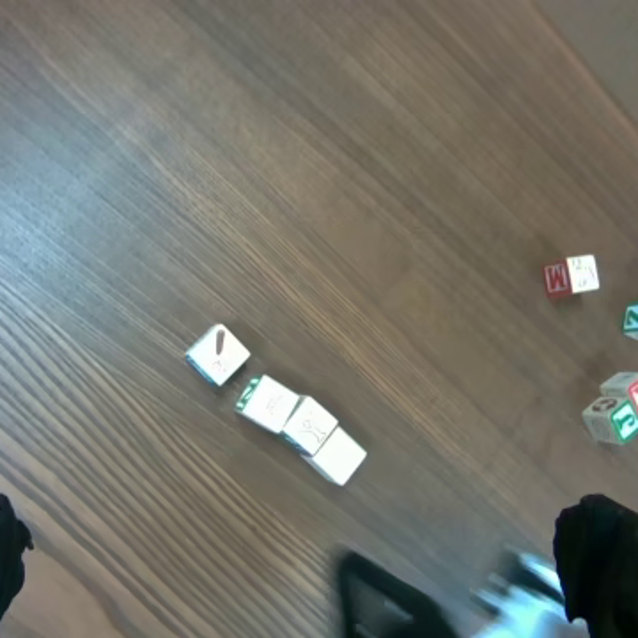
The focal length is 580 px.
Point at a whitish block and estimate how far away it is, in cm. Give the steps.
Location: (218, 353)
Edge pixels: (200, 372), (234, 338)
Span in pixels = √((234 − 200)² + (372 − 338)²) = 48 px
Real span ≈ 3.1 cm
Depth = focal length × real span ÷ span in pixels = 580 × 3.1 ÷ 48 = 37.5 cm
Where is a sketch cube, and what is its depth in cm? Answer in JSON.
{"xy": [631, 383], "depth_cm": 49.8}
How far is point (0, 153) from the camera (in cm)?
37.8
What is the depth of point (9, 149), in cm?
38.0
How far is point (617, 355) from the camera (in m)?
0.528
